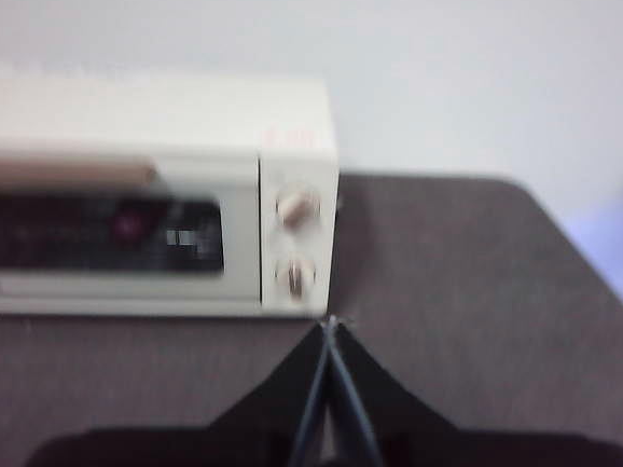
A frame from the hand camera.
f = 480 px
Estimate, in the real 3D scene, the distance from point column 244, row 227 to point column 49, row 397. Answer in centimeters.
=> 21.5 cm.
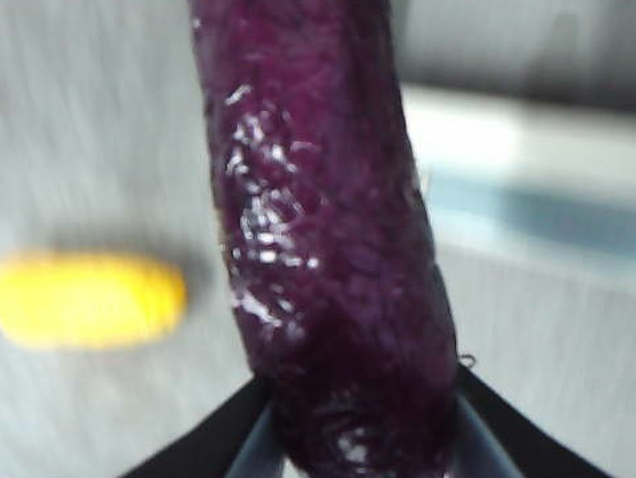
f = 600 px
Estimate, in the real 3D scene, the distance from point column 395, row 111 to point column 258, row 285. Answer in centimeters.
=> 3.7 cm.
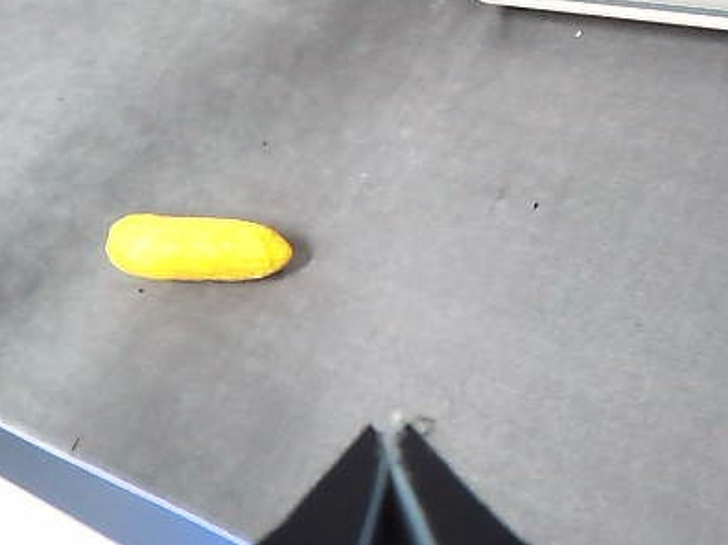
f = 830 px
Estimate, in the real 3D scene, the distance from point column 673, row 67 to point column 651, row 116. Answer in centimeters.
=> 4.0 cm.
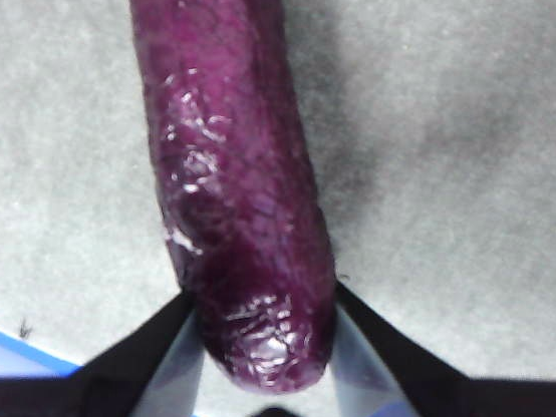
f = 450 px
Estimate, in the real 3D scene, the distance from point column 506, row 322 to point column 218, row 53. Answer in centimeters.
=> 11.3 cm.
